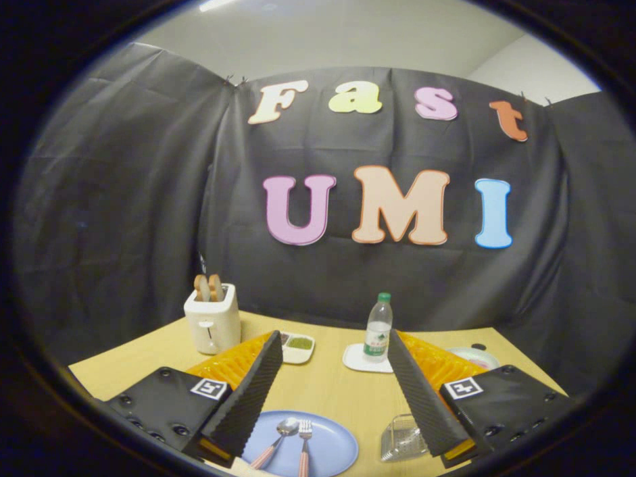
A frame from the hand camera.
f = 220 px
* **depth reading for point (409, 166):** 71 cm
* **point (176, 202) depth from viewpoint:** 86 cm
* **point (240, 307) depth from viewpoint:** 91 cm
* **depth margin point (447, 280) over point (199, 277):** 11 cm
